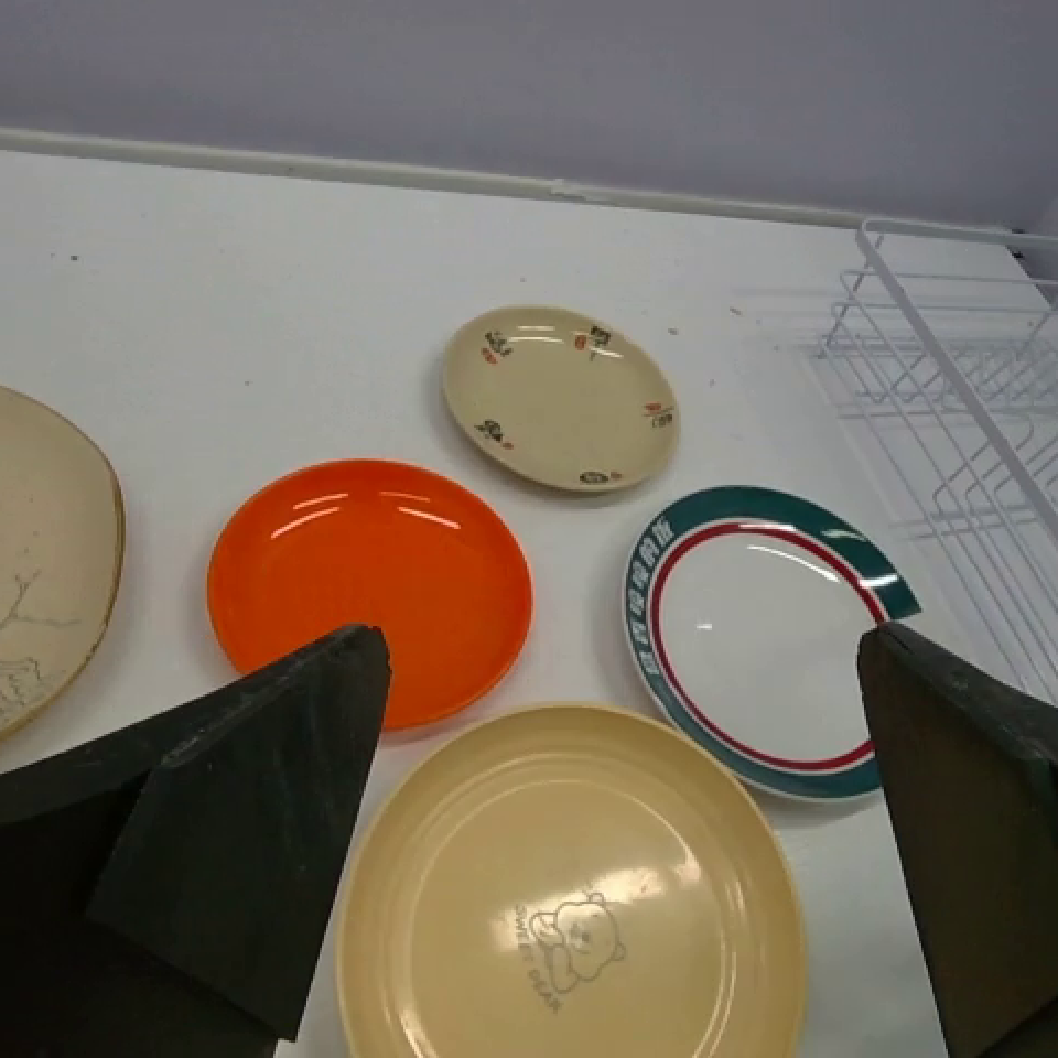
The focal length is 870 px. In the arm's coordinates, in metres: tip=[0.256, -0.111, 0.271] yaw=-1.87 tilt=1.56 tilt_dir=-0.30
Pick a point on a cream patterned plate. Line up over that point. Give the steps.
Cream patterned plate: pixel (36, 523)
Where the gripper would land: (424, 963)
Error right in the image ~ -0.195 m
Error up in the image ~ 0.157 m
Image right, in the arm's axes = (cos(yaw), sin(yaw)) = (cos(-1.87), sin(-1.87)) = (-0.295, -0.956)
Image up, in the arm's axes = (-sin(yaw), cos(yaw)) = (0.956, -0.295)
Move = error right * image right + error up * image up = -0.195 * (-0.295, -0.956) + 0.157 * (0.956, -0.295) = (0.208, 0.140) m
New position = tip + move = (0.256, -0.111) + (0.208, 0.140) = (0.464, 0.029) m
Distance to move = sqrt(0.208**2 + 0.140**2) = 0.251 m
Lined up before moving (within 0.02 m)? 0.251 >= 0.02, so no
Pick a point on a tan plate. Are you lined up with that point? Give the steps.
Tan plate: pixel (549, 391)
Where the gripper would land: (424, 963)
Error right in the image ~ 0.024 m
Error up in the image ~ 0.331 m
Image right, in the arm's axes = (cos(yaw), sin(yaw)) = (cos(-1.87), sin(-1.87)) = (-0.295, -0.956)
Image up, in the arm's axes = (-sin(yaw), cos(yaw)) = (0.956, -0.295)
Move = error right * image right + error up * image up = 0.024 * (-0.295, -0.956) + 0.331 * (0.956, -0.295) = (0.309, -0.121) m
New position = tip + move = (0.256, -0.111) + (0.309, -0.121) = (0.565, -0.232) m
Distance to move = sqrt(0.309**2 + (-0.121)**2) = 0.332 m
Lined up (within 0.02 m)? 0.332 >= 0.02, so no
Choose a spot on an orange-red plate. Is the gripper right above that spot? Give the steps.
Orange-red plate: pixel (349, 541)
Where the gripper would land: (424, 963)
Error right in the image ~ -0.069 m
Error up in the image ~ 0.188 m
Image right, in the arm's axes = (cos(yaw), sin(yaw)) = (cos(-1.87), sin(-1.87)) = (-0.295, -0.956)
Image up, in the arm's axes = (-sin(yaw), cos(yaw)) = (0.956, -0.295)
Move = error right * image right + error up * image up = -0.069 * (-0.295, -0.956) + 0.188 * (0.956, -0.295) = (0.200, 0.011) m
New position = tip + move = (0.256, -0.111) + (0.200, 0.011) = (0.456, -0.100) m
Distance to move = sqrt(0.200**2 + 0.011**2) = 0.200 m
Lined up (within 0.02 m)? 0.200 >= 0.02, so no
